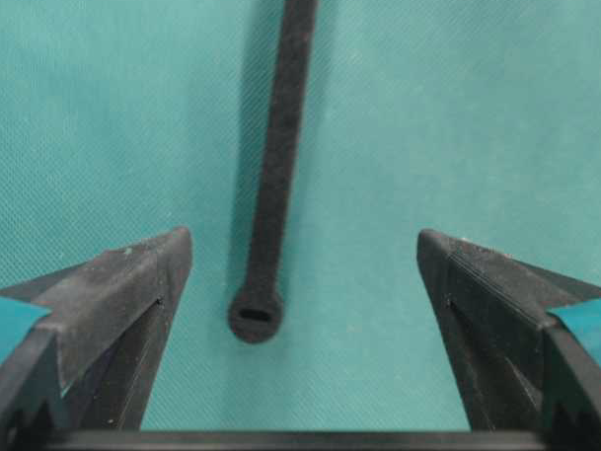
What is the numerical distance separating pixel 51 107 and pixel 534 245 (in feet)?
0.482

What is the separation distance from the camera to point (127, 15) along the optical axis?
0.183 meters

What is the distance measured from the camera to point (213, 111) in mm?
180

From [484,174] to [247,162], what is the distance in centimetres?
6.9

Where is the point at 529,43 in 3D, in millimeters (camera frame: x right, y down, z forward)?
(68, -54, 186)

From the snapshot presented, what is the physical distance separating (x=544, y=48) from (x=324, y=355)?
111 mm

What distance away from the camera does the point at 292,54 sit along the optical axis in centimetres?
17.4

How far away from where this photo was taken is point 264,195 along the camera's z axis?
17.5 cm

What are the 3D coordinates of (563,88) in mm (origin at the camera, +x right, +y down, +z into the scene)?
(78, -41, 186)

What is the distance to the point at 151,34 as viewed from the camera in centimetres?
18.2

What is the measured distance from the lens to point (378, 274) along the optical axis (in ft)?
0.602

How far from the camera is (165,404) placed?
0.593 ft

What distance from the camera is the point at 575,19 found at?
187 millimetres

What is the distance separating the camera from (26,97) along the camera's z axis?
7.17 inches

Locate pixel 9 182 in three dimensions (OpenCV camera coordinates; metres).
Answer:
(-0.085, -0.013, 0.181)

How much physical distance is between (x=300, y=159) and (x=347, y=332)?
0.171ft

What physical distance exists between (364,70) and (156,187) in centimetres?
7.0

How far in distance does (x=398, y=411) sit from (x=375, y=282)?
0.123 ft
